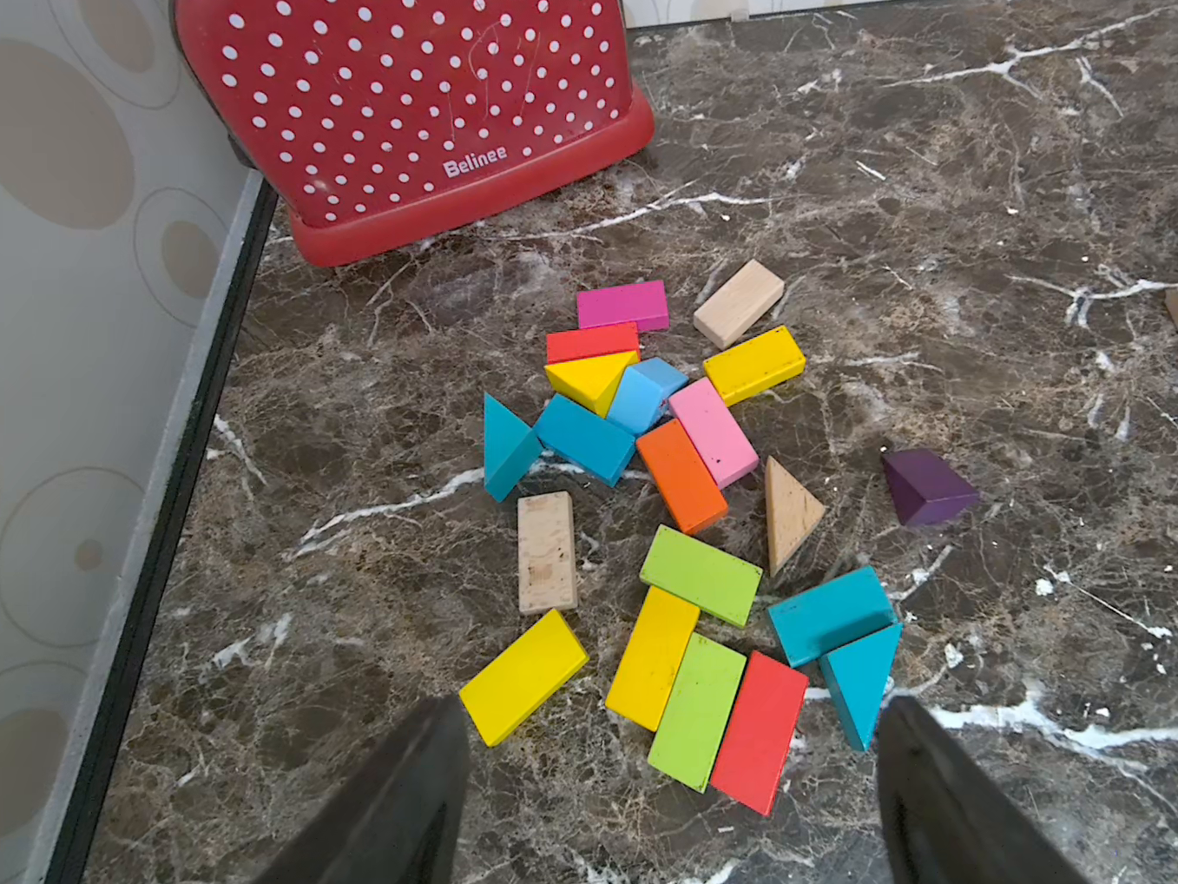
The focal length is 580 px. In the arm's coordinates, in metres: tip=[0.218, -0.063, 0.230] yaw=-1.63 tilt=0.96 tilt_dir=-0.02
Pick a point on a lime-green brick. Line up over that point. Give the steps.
Lime-green brick: at (708, 675)
Where the gripper would land: (686, 730)
Error right in the image ≈ 0.012 m
Error up in the image ≈ 0.023 m
Image right, in the arm's axes = (cos(yaw), sin(yaw)) = (cos(-1.63), sin(-1.63)) = (-0.059, -0.998)
Image up, in the arm's axes = (-sin(yaw), cos(yaw)) = (0.998, -0.059)
Move = error right × image right + error up × image up = 0.012 × (-0.059, -0.998) + 0.023 × (0.998, -0.059) = (0.022, -0.013) m
Target = tip + move = (0.218, -0.063) + (0.022, -0.013) = (0.240, -0.076) m
Length of the move = √(0.022² + (-0.013)²) = 0.026 m
Lined up before moving (within 0.02 m)? 0.026 ≥ 0.02, so no
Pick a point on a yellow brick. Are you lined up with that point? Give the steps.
Yellow brick: at (546, 656)
Where the gripper would land: (686, 730)
Error right in the image ≈ -0.071 m
Error up in the image ≈ 0.031 m
Image right, in the arm's axes = (cos(yaw), sin(yaw)) = (cos(-1.63), sin(-1.63)) = (-0.059, -0.998)
Image up, in the arm's axes = (-sin(yaw), cos(yaw)) = (0.998, -0.059)
Move = error right × image right + error up × image up = -0.071 × (-0.059, -0.998) + 0.031 × (0.998, -0.059) = (0.035, 0.069) m
Target = tip + move = (0.218, -0.063) + (0.035, 0.069) = (0.253, 0.006) m
Length of the move = √(0.035² + 0.069²) = 0.077 m
Lined up (within 0.02 m)? 0.077 ≥ 0.02, so no
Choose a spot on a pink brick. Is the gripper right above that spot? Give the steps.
Pink brick: at (726, 451)
Where the gripper would land: (686, 730)
Error right in the image ≈ 0.026 m
Error up in the image ≈ 0.135 m
Image right, in the arm's axes = (cos(yaw), sin(yaw)) = (cos(-1.63), sin(-1.63)) = (-0.059, -0.998)
Image up, in the arm's axes = (-sin(yaw), cos(yaw)) = (0.998, -0.059)
Move = error right × image right + error up × image up = 0.026 × (-0.059, -0.998) + 0.135 × (0.998, -0.059) = (0.133, -0.034) m
Target = tip + move = (0.218, -0.063) + (0.133, -0.034) = (0.351, -0.097) m
Length of the move = √(0.133² + (-0.034)²) = 0.137 m
Lined up (within 0.02 m)? 0.137 ≥ 0.02, so no
